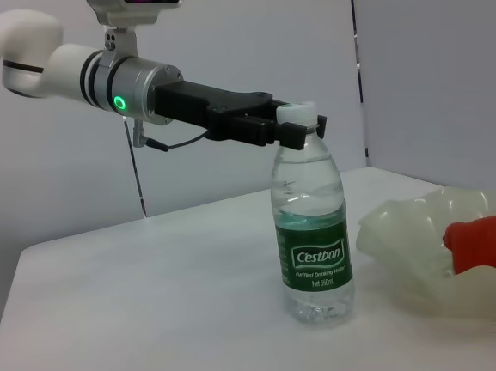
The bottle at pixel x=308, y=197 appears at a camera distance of 40.7 centimeters.
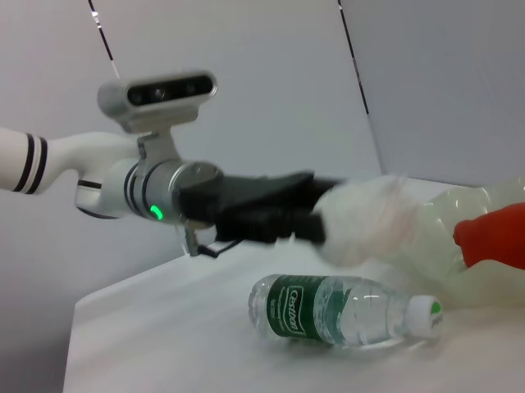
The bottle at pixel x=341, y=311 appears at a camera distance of 42.4 centimeters.
